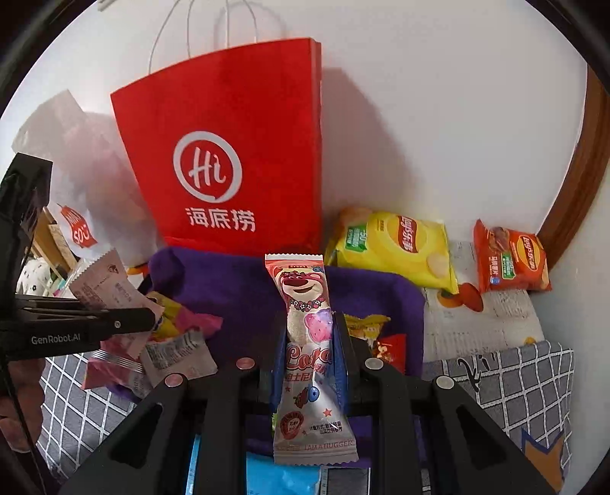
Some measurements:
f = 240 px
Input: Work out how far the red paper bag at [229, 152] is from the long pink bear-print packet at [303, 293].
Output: 6 inches
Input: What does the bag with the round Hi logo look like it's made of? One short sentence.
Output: It looks like it's made of paper.
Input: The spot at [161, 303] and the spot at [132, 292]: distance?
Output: 2 inches
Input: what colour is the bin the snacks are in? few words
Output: Dark purple
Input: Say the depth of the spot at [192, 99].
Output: 6 inches
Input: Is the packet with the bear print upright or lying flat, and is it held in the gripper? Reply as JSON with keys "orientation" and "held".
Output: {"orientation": "upright", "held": true}
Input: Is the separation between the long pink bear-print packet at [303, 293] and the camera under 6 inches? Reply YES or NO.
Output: YES
